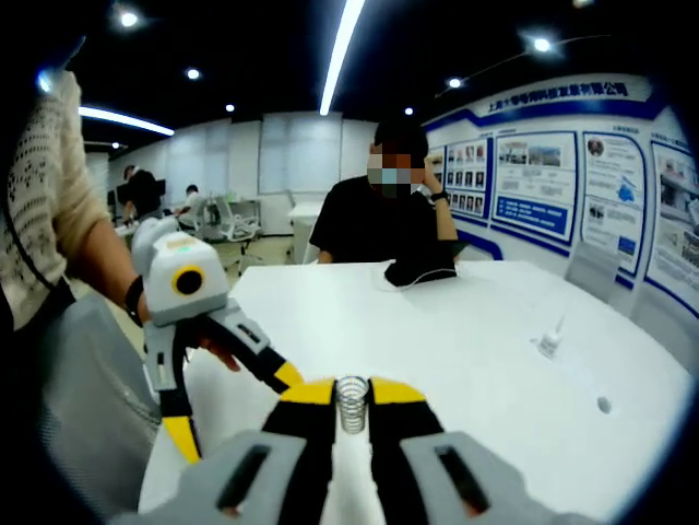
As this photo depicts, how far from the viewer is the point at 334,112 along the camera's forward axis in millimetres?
3931

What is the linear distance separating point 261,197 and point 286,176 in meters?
0.652

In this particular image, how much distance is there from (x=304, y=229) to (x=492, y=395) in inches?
85.63

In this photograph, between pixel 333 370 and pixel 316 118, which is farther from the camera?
pixel 316 118

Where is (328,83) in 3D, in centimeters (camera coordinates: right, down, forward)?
(-36.3, -267.7, 247.9)

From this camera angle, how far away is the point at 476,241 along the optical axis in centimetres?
273.4

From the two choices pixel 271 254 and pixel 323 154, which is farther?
pixel 323 154

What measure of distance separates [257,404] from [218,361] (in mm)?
103

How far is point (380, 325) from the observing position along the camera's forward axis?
400 millimetres

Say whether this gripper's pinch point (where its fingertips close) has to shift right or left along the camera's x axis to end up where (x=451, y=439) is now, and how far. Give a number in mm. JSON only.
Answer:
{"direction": "right", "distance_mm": 25}

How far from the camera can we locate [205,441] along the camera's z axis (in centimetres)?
15.2

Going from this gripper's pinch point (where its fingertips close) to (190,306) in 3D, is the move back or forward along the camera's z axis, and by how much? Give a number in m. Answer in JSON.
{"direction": "forward", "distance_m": 0.026}

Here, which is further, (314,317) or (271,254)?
(271,254)

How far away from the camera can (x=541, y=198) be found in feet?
5.287

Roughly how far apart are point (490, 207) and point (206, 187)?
16.686ft

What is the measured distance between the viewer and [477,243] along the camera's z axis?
2.723m

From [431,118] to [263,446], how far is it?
4658mm

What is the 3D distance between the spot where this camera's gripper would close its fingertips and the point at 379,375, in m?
0.177

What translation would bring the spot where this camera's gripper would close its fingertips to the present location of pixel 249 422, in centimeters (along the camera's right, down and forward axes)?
(-11.7, 10.3, 6.6)

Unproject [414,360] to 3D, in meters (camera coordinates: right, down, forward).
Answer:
(0.089, 0.131, 0.311)

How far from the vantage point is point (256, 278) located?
1.878ft

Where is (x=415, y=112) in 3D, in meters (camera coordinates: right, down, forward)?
(1.265, -3.239, 3.768)

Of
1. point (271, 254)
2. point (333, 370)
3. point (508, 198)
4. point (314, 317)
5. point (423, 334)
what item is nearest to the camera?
point (333, 370)

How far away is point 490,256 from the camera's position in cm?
249.3

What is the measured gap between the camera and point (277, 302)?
18.12 inches

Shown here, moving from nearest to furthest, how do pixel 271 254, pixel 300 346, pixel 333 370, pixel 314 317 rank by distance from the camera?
pixel 333 370 < pixel 300 346 < pixel 314 317 < pixel 271 254

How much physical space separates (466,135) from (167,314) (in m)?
3.612
